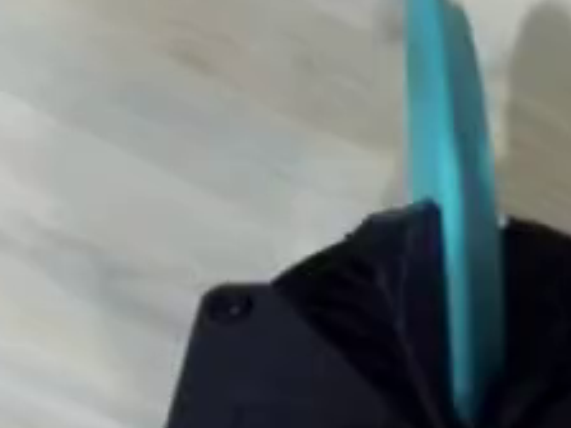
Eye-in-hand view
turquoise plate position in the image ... (452, 161)
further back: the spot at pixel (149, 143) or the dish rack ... Not in the image
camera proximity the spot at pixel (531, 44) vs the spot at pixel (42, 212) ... spot at pixel (531, 44)
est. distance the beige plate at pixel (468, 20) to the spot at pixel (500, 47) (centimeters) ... No beige plate visible
